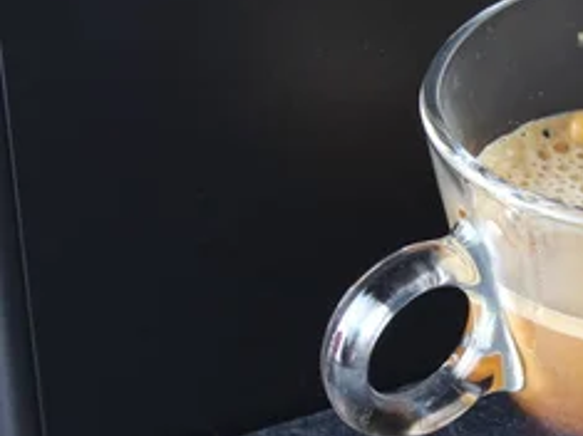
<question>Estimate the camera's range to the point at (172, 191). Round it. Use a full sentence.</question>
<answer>In camera coordinates, the point at (172, 191) has a depth of 69 centimetres.</answer>
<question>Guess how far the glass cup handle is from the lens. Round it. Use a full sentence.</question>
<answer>The camera's distance to the glass cup handle comes out to 67 centimetres.</answer>
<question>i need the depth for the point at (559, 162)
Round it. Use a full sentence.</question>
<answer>The point at (559, 162) appears at a camera distance of 71 centimetres.</answer>
